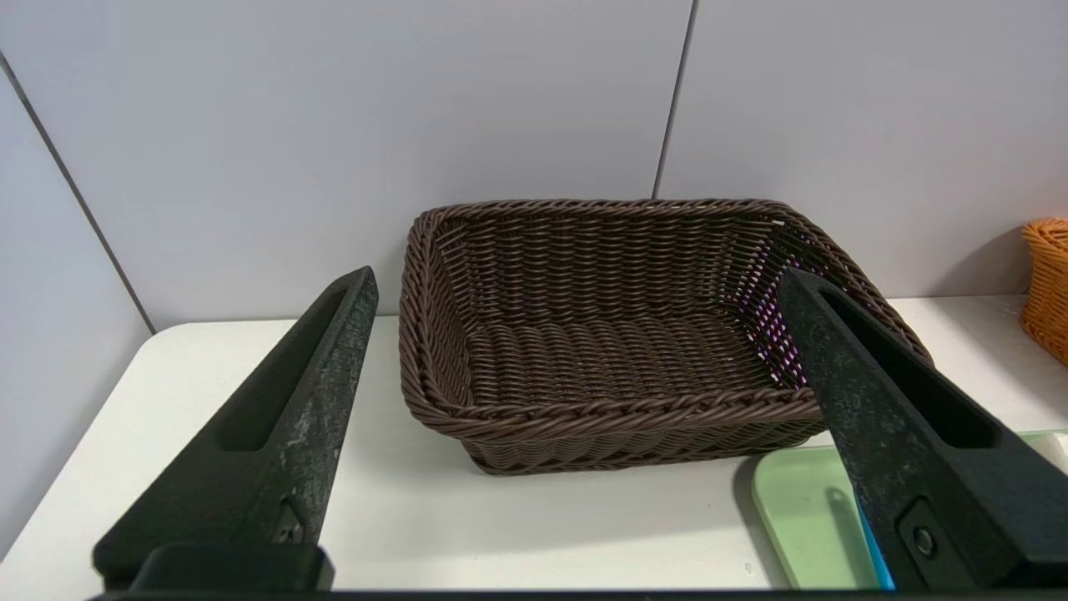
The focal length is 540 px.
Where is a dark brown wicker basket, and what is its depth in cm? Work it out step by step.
Location: (617, 351)
Edges: (657, 199), (671, 462)
Size in pixels = √((671 − 657)² + (462 − 199)²) = 263 px
Physical size ≈ 19.1 cm
Depth = focal length × physical size ÷ size in pixels = 540 × 19.1 ÷ 263 = 39.2 cm
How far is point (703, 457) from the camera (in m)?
0.356
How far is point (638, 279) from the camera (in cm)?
43.8
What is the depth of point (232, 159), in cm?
36.7
